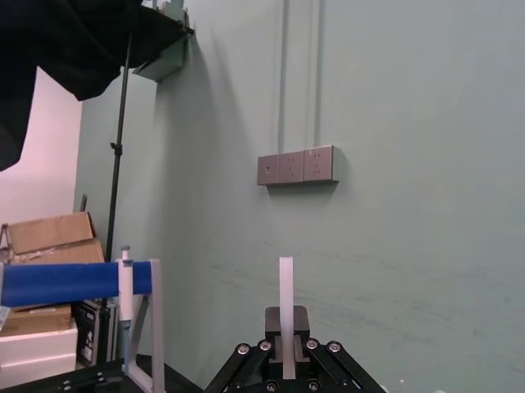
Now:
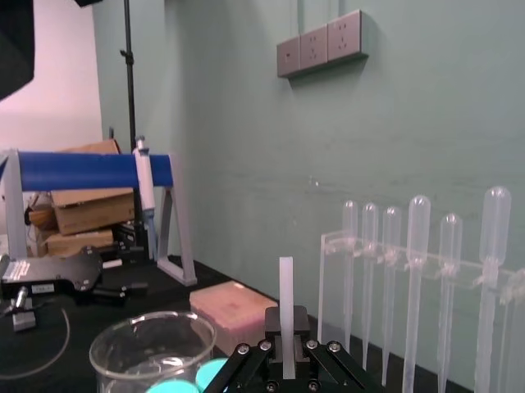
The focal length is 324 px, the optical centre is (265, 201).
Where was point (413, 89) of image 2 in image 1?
[377, 218]
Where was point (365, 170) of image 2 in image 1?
[334, 283]
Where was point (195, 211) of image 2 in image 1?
[164, 296]
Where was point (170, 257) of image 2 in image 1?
[137, 358]
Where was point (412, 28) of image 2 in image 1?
[375, 167]
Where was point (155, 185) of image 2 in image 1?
[134, 294]
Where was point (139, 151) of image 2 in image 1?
[123, 262]
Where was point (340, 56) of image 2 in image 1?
[314, 180]
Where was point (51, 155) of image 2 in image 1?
[36, 267]
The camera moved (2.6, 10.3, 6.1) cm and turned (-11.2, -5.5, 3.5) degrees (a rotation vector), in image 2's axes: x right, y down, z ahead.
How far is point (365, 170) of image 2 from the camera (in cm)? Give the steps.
Same point in image 1: (334, 283)
Lens distortion: small
Corrected for the turn = (334, 283) rotated by (11.2, 5.5, -3.5) degrees = (368, 214)
Shift in y = 214 - 170 = 44 px
Pixels from centre = 214 - 201 = 13 px
Depth = (focal length × move down - pixels from centre × move ahead) / shift = (324 × 10.3 - 13 × 6.1) / 44 = (3337.2 - 79.3) / 44 = 3257.9 / 44 = 74.0 cm
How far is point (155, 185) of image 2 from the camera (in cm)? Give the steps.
Same point in image 1: (134, 294)
Lens distortion: small
Corrected for the turn = (134, 294) rotated by (11.2, 5.5, -3.5) degrees = (177, 233)
Shift in y = 233 - 185 = 48 px
Pixels from centre = 233 - 201 = 32 px
Depth = (focal length × move down - pixels from centre × move ahead) / shift = (324 × 10.3 - 32 × 6.1) / 48 = (3337.2 - 195.2) / 48 = 3142 / 48 = 65.5 cm
